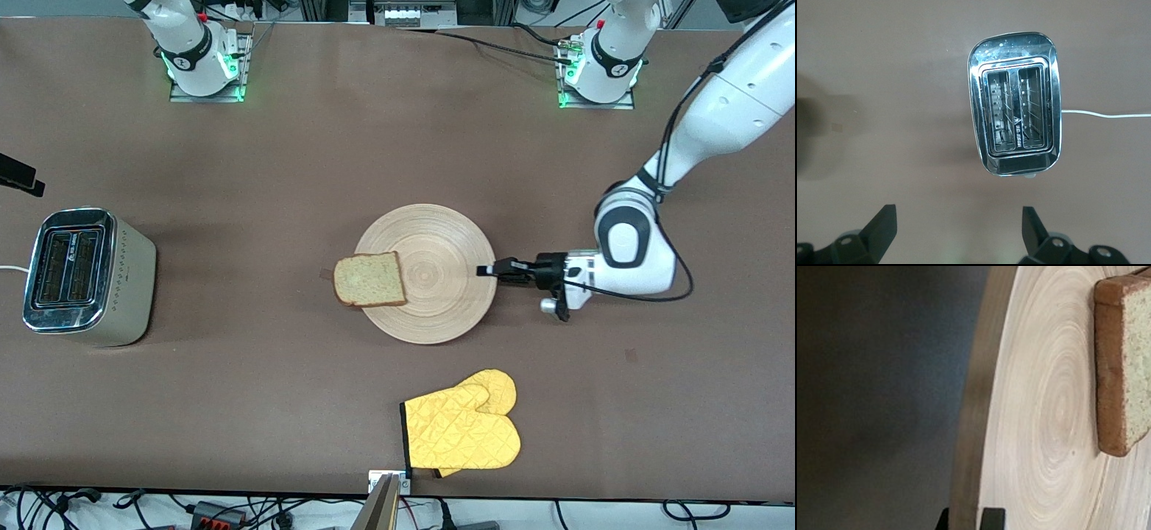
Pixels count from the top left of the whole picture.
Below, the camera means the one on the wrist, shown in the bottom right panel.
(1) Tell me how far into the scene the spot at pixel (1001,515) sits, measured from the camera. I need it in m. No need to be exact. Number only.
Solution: 0.16
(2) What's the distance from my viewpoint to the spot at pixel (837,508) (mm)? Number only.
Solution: 218
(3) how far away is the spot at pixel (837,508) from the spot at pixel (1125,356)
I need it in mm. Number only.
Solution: 173
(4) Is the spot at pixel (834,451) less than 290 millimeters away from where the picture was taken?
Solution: Yes
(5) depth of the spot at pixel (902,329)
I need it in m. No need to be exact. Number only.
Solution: 0.23
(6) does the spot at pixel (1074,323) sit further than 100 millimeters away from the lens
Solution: Yes
